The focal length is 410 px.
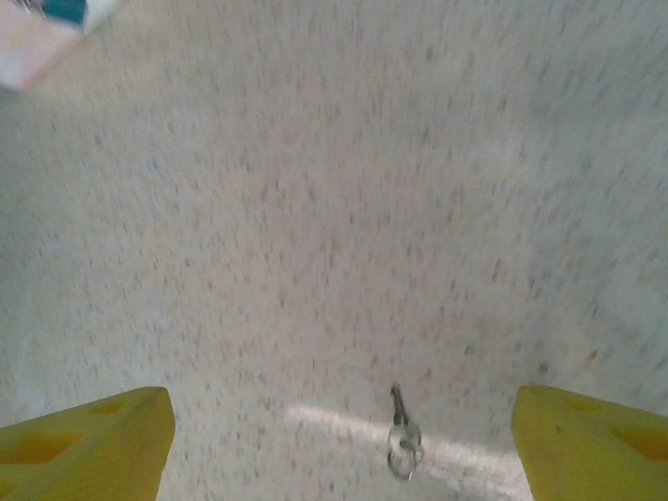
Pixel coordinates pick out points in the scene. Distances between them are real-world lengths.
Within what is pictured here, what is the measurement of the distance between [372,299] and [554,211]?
87 millimetres

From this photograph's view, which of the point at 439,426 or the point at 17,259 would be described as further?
the point at 17,259

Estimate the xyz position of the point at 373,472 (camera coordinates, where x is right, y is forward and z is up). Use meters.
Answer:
(0.018, 0.193, -0.104)

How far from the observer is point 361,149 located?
202 mm

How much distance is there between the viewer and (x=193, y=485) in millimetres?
249

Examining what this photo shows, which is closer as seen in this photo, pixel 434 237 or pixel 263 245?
pixel 434 237

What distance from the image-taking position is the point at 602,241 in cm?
15.3

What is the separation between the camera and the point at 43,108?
13.66 inches

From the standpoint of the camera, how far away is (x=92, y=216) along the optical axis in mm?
307

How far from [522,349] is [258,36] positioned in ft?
0.710

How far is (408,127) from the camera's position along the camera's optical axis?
19.1cm

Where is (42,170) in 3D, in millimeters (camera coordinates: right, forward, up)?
(-250, 345, 72)

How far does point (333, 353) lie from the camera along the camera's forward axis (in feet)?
0.675

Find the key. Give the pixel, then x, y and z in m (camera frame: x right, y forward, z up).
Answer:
[401,436], at (0.030, 0.188, -0.084)

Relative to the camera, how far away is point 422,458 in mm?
183

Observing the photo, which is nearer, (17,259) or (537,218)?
(537,218)

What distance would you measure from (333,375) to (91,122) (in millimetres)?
270

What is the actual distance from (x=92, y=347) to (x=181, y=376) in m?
0.096
